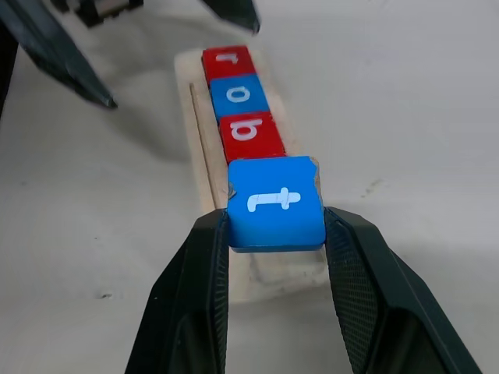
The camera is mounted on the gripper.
**Question:** Ignore everything else; how wide is the blue block at pixel (274, 208) (inches)?
**Answer:** Measured across, the blue block at pixel (274, 208) comes to 1.2 inches.

**Question:** Could you estimate how far the blue block at pixel (274, 208) is from the camera (inches)?
**Answer:** Seen from the camera, the blue block at pixel (274, 208) lies at a depth of 3.8 inches.

